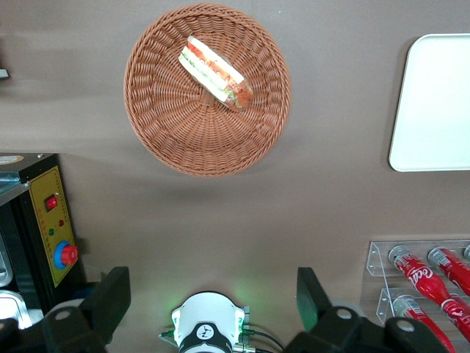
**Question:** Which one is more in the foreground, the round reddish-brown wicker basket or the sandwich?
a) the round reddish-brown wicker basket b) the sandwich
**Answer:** b) the sandwich

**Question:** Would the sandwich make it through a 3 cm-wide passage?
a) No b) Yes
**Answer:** a) No

